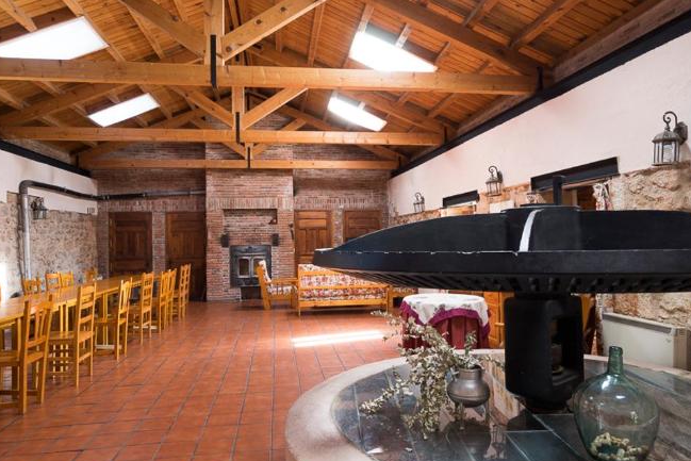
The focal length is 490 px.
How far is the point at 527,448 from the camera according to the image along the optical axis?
1911 mm

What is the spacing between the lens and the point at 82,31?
629 centimetres

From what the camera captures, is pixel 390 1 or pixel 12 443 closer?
pixel 12 443

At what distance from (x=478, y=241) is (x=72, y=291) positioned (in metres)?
6.23

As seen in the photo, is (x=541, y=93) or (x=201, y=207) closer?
(x=541, y=93)

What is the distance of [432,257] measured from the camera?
123 centimetres

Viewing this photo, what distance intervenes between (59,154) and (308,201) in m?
5.29

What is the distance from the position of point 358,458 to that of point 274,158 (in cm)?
1030

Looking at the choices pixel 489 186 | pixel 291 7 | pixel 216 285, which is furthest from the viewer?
pixel 216 285

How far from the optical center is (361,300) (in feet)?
28.0

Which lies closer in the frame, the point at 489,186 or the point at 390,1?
the point at 390,1

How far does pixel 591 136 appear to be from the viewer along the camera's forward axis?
15.0 feet

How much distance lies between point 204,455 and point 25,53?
18.3ft

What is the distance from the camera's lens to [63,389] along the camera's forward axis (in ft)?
15.1

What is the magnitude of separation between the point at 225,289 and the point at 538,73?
324 inches

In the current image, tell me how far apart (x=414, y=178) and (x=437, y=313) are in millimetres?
5617

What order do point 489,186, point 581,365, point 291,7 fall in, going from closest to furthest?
point 581,365 < point 291,7 < point 489,186

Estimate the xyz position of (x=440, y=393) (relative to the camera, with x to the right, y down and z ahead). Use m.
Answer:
(0.42, 0.71, 2.13)

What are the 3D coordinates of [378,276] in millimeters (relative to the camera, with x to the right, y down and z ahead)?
(102, 135, 1463)

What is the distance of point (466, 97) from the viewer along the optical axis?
723 cm

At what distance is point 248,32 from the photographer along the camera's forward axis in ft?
17.1

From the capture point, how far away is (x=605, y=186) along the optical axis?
14.2ft

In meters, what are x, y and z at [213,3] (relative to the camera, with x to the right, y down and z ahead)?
(-1.35, -2.34, 5.12)
